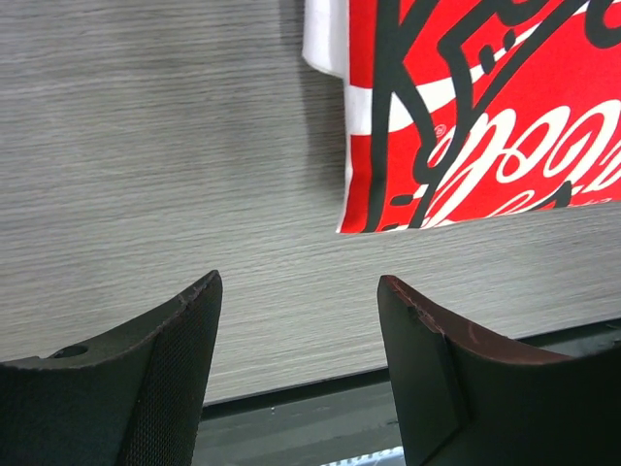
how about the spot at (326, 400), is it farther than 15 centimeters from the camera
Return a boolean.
true
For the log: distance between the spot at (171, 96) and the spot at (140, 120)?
1.7 centimeters
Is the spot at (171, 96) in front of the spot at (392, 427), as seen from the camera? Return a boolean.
true
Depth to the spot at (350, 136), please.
15.2 centimeters
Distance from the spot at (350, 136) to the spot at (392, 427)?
29.5 centimeters
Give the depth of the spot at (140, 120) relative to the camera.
16.2 centimeters
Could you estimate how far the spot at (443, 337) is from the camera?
8.4 centimeters
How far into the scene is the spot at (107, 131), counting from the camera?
16.2 centimeters
